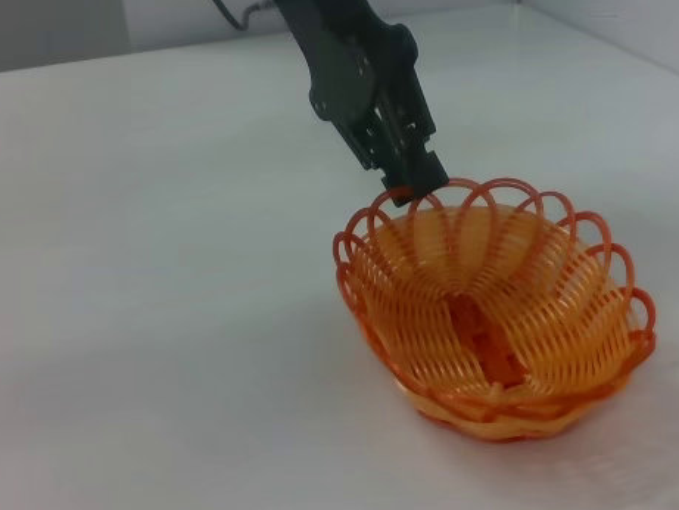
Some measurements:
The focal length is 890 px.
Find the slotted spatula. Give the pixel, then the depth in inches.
Not in this picture.
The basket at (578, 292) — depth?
15.4 inches.
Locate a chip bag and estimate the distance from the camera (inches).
Chip bag not visible.
